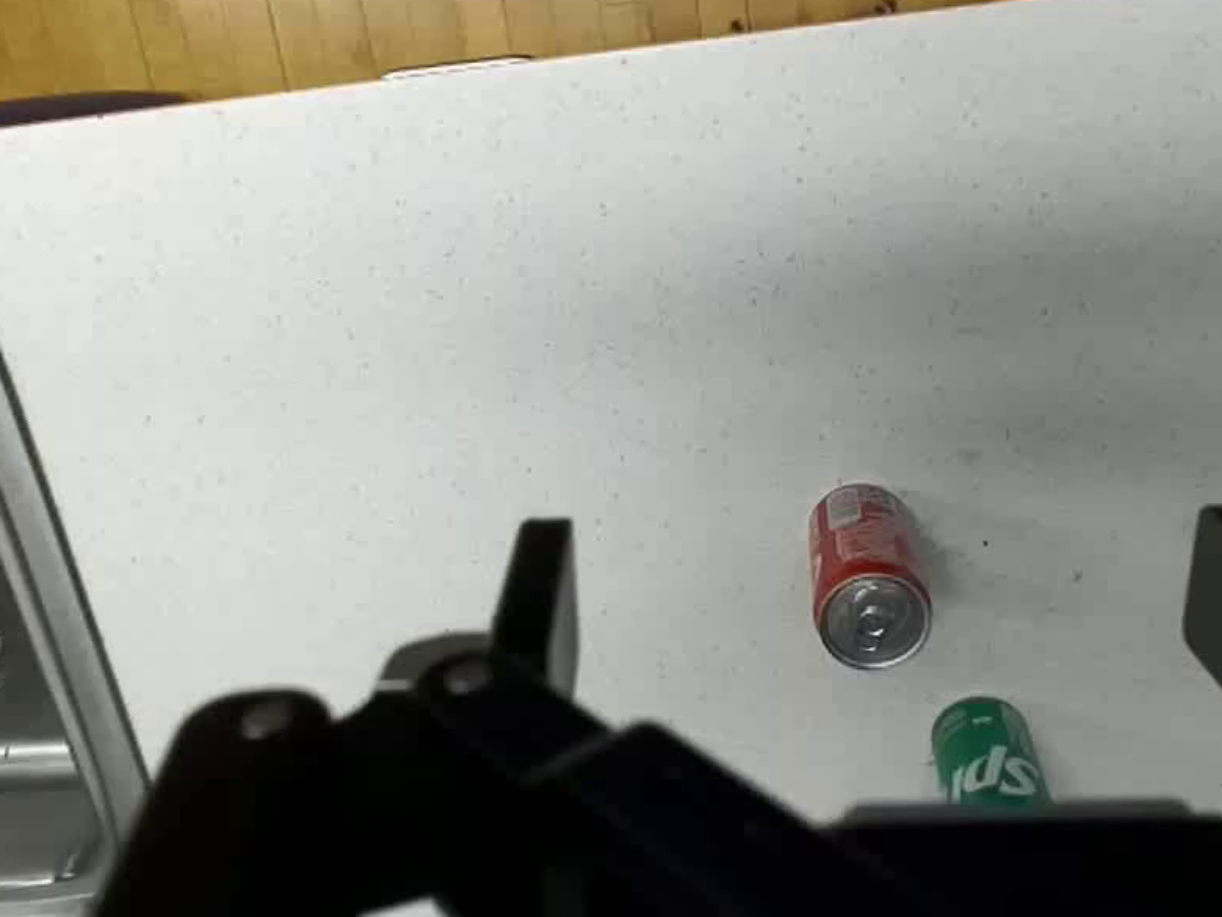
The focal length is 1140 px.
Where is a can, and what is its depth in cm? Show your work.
Position in the image: (868, 591)
Edge pixels: (813, 588), (917, 563)
Apparent size = √((917 - 813)² + (588 - 563)²) = 107 px
Physical size ≈ 5.1 cm
Distance = focal length × physical size / apparent size = 1140 × 5.1 / 107 = 54.3 cm
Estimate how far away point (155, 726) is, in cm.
73.6
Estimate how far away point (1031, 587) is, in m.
0.65
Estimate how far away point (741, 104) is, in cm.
56.6
